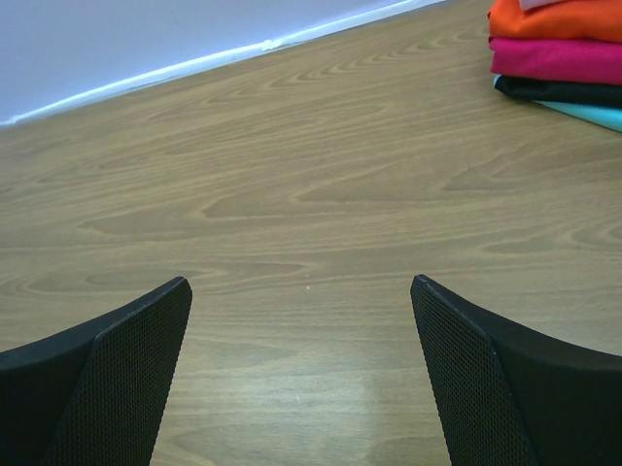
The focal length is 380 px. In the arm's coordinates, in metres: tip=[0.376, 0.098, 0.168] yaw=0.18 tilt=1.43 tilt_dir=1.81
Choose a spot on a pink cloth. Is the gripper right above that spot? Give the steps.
Pink cloth: at (575, 60)
Going straight down, the gripper lands at: (380, 366)
Error right in the picture ≈ 0.171 m
Error up in the picture ≈ 0.183 m
Picture right, in the arm's axes = (cos(yaw), sin(yaw)) = (cos(0.18), sin(0.18)) = (0.984, 0.179)
Picture up, in the arm's axes = (-sin(yaw), cos(yaw)) = (-0.179, 0.984)
Move = error right · picture right + error up · picture up = 0.171 · (0.984, 0.179) + 0.183 · (-0.179, 0.984) = (0.136, 0.211) m
New position = tip + move = (0.376, 0.098) + (0.136, 0.211) = (0.512, 0.309) m
Length of the move = √(0.136² + 0.211²) = 0.251 m
Lined up (within 0.02 m)? 0.251 ≥ 0.02, so no
